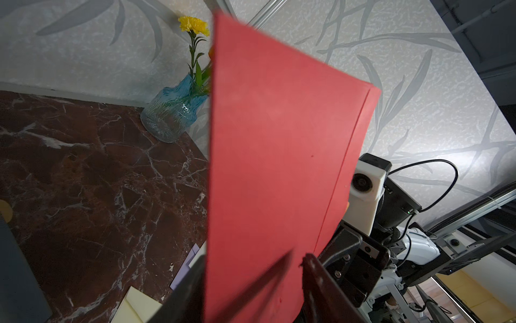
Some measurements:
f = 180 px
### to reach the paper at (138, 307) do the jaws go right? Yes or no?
No

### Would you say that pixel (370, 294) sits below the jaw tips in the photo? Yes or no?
Yes

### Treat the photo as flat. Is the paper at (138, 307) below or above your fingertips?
Below

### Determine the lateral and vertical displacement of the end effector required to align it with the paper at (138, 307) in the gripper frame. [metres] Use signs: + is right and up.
-0.180, -0.224

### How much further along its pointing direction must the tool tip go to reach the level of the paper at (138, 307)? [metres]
0.089

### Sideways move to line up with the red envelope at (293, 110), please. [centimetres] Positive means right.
1.2

